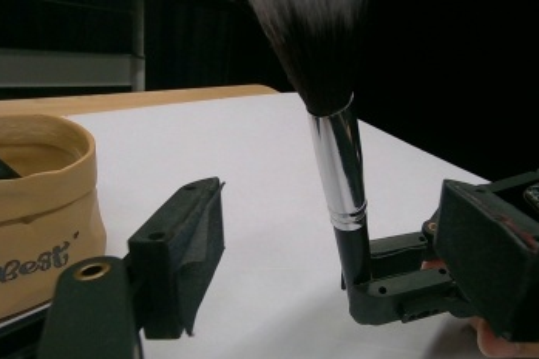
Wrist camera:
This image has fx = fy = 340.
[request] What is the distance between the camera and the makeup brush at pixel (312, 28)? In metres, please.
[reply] 0.065 meters.
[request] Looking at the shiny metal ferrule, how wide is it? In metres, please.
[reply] 0.012 meters.
